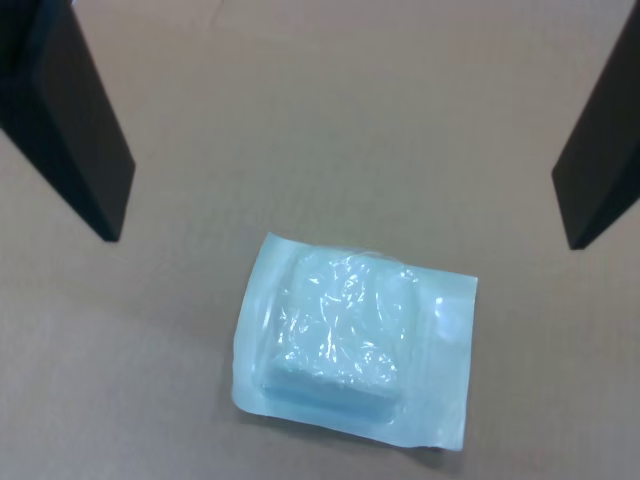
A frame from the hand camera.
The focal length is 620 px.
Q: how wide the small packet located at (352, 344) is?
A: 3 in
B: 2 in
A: A
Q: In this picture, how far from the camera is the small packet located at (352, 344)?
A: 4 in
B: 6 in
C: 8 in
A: C
